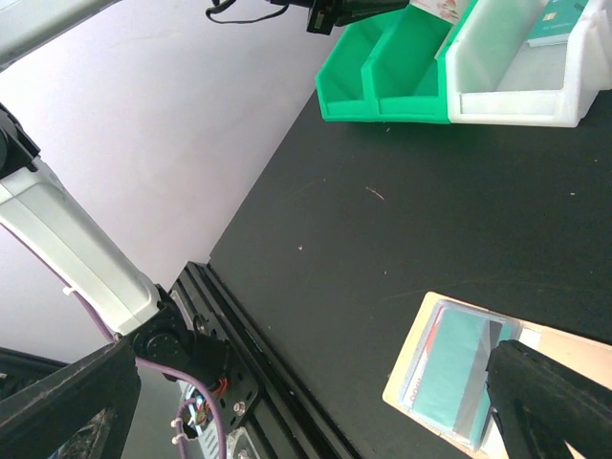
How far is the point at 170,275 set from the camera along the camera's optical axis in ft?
2.517

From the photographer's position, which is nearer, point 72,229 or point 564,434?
point 564,434

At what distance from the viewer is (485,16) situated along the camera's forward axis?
0.362 m

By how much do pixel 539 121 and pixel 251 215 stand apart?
1.554ft

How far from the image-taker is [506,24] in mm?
376

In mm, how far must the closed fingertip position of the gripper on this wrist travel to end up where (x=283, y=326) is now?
388

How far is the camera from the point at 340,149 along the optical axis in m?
0.567

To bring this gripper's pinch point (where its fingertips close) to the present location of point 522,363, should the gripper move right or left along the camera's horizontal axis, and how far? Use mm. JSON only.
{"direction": "right", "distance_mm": 44}

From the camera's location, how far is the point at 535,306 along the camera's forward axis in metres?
0.278

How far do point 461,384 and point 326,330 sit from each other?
0.165 meters

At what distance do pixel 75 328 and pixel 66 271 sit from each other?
418mm

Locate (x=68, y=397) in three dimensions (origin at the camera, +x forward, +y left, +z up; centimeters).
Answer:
(6.9, 4.3, -3.1)

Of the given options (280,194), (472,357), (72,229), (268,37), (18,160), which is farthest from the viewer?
(268,37)

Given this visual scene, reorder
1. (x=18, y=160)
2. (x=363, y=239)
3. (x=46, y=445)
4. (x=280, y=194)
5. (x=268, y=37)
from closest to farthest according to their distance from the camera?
(x=46, y=445) < (x=18, y=160) < (x=363, y=239) < (x=280, y=194) < (x=268, y=37)

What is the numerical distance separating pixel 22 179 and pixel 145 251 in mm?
414

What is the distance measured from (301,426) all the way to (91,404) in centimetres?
34.4

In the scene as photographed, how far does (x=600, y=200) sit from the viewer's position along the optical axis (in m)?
0.280

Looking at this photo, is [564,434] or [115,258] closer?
[564,434]

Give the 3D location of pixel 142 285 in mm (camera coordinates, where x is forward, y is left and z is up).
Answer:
(415, 177, -61)

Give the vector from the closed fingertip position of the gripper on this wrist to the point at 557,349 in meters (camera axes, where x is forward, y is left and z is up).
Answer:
(0.155, -0.170, -0.047)

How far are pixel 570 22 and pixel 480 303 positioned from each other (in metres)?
0.289

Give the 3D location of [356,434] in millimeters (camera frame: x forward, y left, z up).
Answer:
(333, -48, -183)

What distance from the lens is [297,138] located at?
0.688 m

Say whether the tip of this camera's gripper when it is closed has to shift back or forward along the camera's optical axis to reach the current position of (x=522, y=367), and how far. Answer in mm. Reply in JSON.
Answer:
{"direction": "back", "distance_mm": 17}

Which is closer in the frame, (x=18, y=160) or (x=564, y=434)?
(x=564, y=434)

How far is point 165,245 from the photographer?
744mm

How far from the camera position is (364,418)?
0.334m
